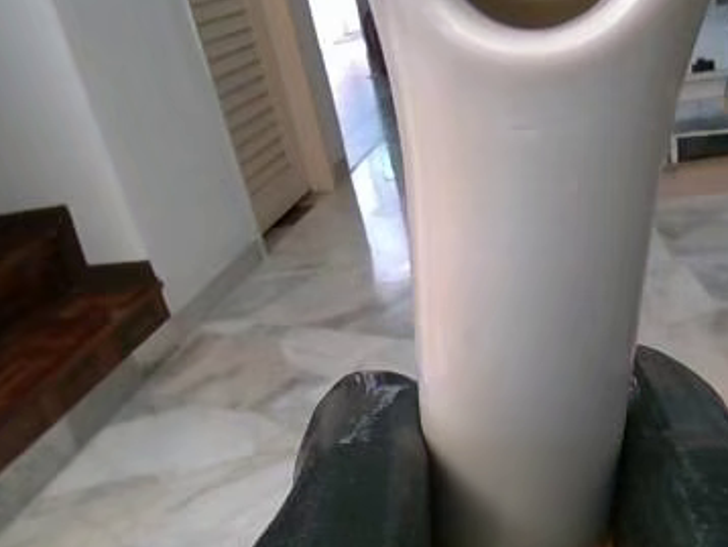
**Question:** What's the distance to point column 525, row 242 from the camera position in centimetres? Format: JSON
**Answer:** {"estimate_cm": 6.7}

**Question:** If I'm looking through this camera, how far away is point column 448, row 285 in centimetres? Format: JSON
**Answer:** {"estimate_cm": 7.3}

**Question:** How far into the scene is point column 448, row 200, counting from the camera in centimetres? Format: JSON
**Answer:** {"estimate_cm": 7.0}

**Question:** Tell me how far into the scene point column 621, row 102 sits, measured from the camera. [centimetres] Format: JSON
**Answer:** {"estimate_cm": 6.2}

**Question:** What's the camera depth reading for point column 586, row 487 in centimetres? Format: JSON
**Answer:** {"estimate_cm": 7.7}

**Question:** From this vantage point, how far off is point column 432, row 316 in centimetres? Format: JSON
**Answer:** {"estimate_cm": 7.8}

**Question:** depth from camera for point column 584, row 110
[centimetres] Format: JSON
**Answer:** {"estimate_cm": 6.1}

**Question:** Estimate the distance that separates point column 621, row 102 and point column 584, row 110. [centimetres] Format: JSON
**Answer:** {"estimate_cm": 0.3}

